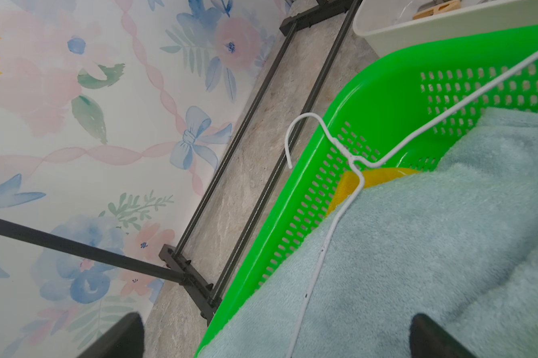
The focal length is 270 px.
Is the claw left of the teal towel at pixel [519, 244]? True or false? True
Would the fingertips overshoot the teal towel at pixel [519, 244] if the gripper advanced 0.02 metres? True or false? False
